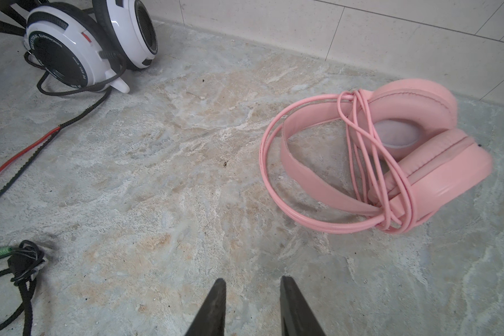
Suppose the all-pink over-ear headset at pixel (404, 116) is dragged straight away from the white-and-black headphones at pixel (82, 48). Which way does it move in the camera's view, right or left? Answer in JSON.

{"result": "right"}

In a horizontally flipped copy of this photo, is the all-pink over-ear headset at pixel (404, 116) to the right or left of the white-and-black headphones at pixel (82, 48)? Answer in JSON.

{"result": "left"}

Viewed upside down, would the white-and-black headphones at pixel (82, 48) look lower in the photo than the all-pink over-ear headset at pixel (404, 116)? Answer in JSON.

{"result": "yes"}

